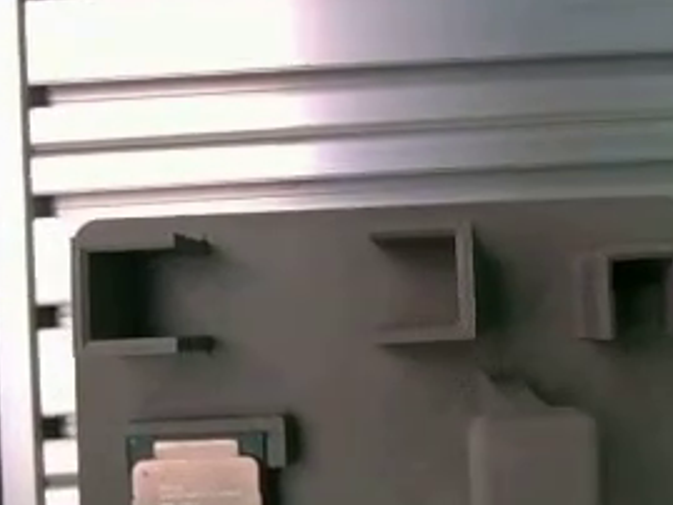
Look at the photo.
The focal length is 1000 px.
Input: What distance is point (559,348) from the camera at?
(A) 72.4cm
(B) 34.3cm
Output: (B) 34.3cm
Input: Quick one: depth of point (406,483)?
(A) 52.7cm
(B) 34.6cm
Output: (B) 34.6cm
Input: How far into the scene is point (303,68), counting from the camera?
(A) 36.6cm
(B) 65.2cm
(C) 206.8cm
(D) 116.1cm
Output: (A) 36.6cm
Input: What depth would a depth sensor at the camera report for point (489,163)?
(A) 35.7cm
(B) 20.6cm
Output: (A) 35.7cm
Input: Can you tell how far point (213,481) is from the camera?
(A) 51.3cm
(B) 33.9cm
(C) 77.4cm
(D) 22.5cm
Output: (B) 33.9cm
